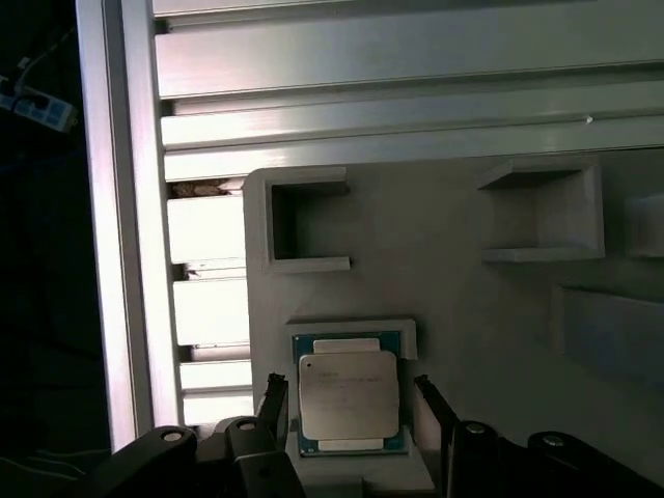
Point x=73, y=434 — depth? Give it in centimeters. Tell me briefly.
The camera is separated from point x=73, y=434 by 105.5cm.
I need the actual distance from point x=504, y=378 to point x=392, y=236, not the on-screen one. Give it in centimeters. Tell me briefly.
A straight line from point x=504, y=378 to point x=392, y=236 would be 8.4cm long.
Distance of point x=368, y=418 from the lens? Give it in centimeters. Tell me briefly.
Looking through the camera, point x=368, y=418 is about 17.7cm away.
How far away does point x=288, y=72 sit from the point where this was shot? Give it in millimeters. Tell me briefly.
Point x=288, y=72 is at a depth of 196mm.
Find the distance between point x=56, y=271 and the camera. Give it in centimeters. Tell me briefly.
Point x=56, y=271 sits 103.2cm from the camera.
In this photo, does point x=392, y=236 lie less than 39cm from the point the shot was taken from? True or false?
true
